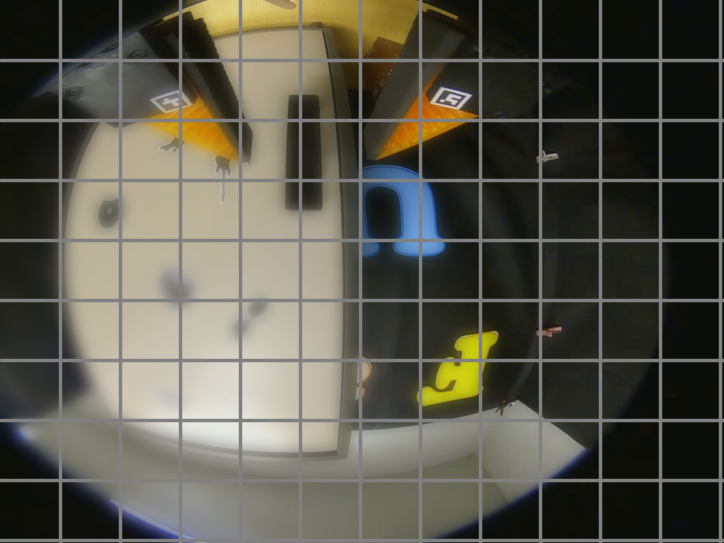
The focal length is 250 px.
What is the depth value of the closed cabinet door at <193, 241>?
18.4 cm
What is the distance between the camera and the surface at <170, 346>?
18.5 cm
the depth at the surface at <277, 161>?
19.5 cm
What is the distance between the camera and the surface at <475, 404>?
76.4 cm
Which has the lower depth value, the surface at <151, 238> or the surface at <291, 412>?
The surface at <151, 238>
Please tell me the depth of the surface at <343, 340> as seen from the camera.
22.6 cm
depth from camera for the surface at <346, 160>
20.9 cm
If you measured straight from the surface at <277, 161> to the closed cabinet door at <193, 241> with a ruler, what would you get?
11.6 cm
